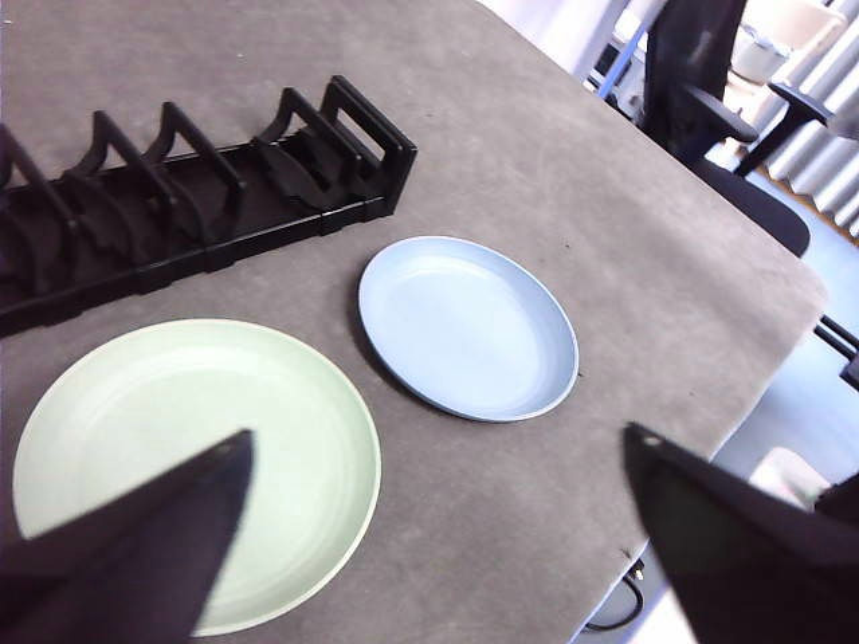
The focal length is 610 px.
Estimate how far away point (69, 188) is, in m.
0.447
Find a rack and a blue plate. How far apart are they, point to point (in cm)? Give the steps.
Rack: pixel (188, 195), depth ~ 48.6 cm
Blue plate: pixel (469, 326), depth ~ 53.9 cm
Difference across the image ~ 24.9 cm
Depth difference = 53.9 - 48.6 = 5.3 cm
Total distance = sqrt(difference across the image**2 + depth difference**2) = sqrt(24.9**2 + 5.3**2) = 25.5 cm
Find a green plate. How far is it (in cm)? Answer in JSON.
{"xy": [201, 389], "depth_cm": 40.6}
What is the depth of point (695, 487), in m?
0.103
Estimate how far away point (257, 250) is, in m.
0.500
